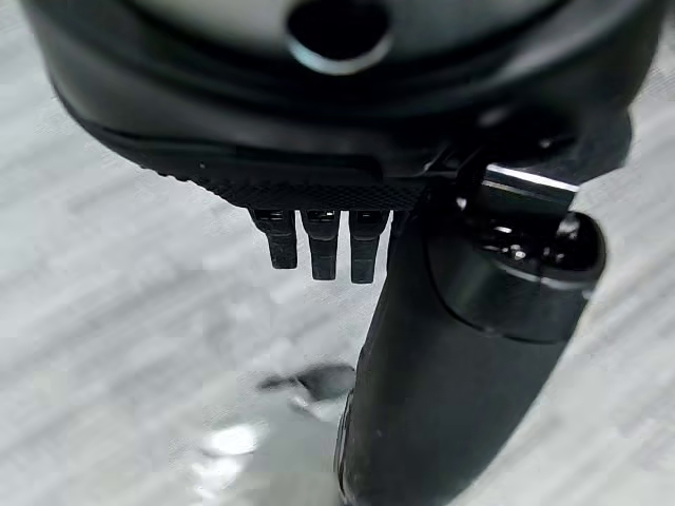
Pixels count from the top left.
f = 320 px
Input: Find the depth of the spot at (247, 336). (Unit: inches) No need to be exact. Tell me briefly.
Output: Somewhere near 22 inches.
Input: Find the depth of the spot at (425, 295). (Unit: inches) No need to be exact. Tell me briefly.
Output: Somewhere near 3 inches.
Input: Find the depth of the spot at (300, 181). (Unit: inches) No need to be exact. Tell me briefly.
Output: Somewhere near 3 inches.
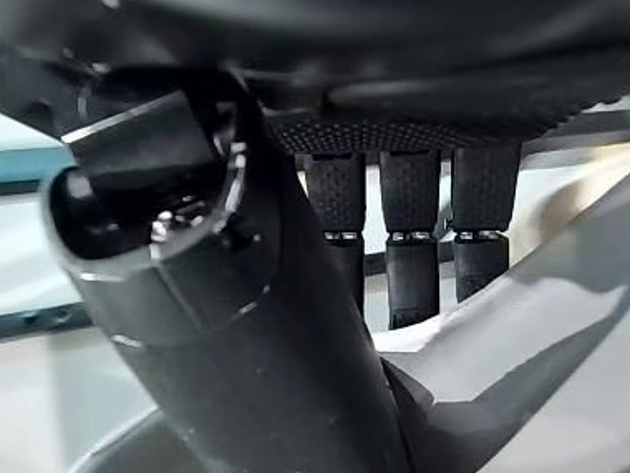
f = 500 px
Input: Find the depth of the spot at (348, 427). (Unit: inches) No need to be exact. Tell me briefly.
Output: Somewhere near 3 inches.
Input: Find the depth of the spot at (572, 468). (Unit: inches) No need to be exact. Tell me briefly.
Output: Somewhere near 3 inches.
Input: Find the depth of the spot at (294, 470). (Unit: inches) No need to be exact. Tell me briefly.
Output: Somewhere near 3 inches.
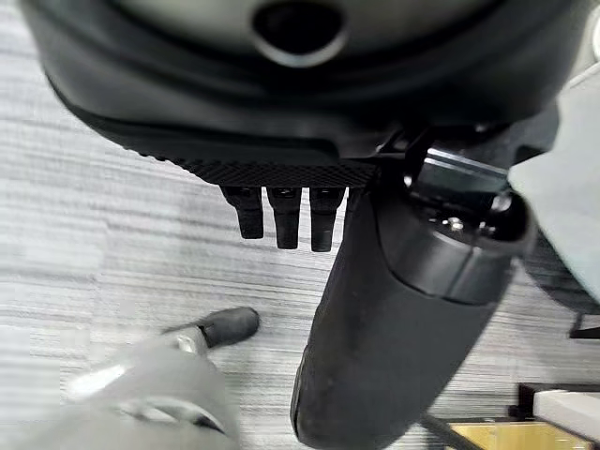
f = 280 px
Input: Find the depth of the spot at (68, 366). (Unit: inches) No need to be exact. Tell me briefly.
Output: Somewhere near 20 inches.
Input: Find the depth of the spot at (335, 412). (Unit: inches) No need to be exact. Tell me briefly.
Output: Somewhere near 4 inches.
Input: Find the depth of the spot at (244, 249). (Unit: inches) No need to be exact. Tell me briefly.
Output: Somewhere near 22 inches.
